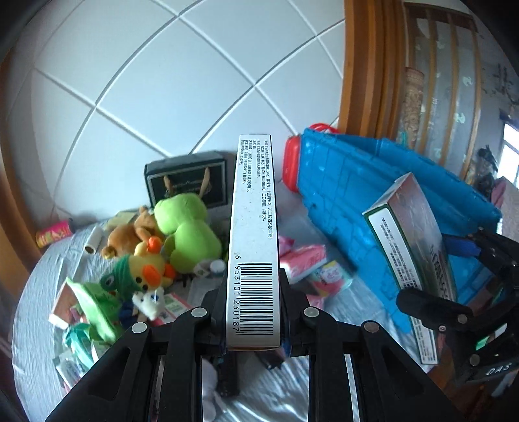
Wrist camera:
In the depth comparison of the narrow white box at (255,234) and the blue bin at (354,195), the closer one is the narrow white box.
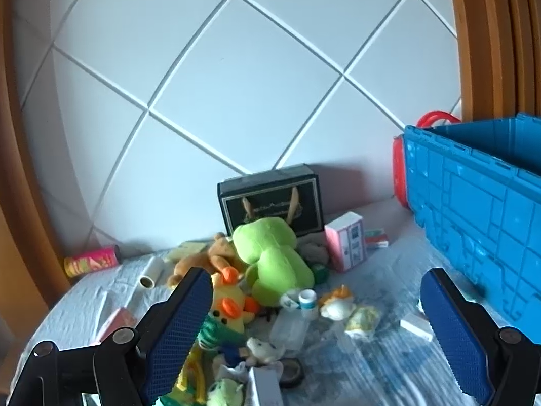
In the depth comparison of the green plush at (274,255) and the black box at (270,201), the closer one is the green plush.
